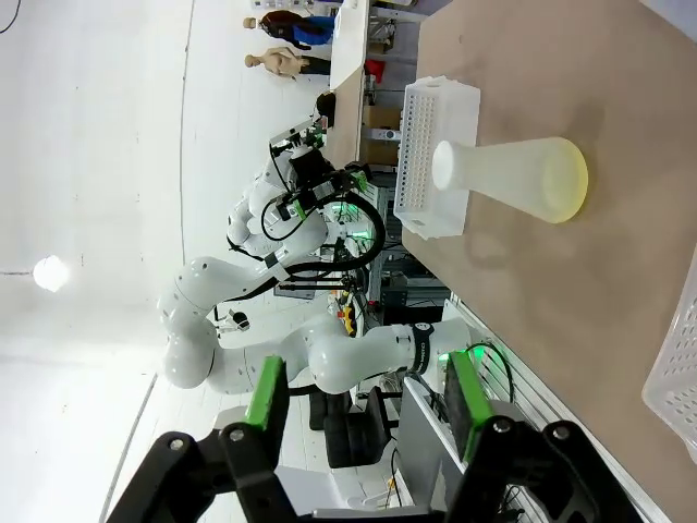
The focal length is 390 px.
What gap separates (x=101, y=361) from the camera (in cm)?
360.1

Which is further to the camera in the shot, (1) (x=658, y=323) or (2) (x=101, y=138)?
(2) (x=101, y=138)

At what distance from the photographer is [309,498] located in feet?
4.079

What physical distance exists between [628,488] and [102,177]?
479.7 cm

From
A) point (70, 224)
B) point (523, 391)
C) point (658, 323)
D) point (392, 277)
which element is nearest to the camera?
point (658, 323)

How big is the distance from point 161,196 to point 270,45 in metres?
2.047

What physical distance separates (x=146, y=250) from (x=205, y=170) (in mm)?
1154

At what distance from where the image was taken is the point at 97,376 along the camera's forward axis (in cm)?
338.8

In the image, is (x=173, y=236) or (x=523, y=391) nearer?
(x=523, y=391)

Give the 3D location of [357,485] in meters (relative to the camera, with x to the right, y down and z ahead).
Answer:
(0.024, 0.806, 1.317)

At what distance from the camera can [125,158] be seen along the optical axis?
3.748m

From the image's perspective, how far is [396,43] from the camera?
3.313 meters

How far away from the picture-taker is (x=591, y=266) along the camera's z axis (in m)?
0.386

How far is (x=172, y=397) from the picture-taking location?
3310 mm

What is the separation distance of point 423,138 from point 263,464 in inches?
31.71

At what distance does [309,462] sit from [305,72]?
3714 millimetres

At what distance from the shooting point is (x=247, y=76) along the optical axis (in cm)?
379.8

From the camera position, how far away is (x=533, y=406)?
26.63 inches

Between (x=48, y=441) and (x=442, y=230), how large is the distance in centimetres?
357.0

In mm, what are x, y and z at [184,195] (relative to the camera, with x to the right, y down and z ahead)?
(-1852, -807, 4077)

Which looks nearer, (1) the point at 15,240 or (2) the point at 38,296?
(1) the point at 15,240

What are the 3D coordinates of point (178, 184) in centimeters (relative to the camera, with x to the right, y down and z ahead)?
(-191.0, -92.1, 400.8)

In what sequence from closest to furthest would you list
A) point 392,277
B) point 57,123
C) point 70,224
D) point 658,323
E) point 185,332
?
1. point 658,323
2. point 185,332
3. point 392,277
4. point 57,123
5. point 70,224
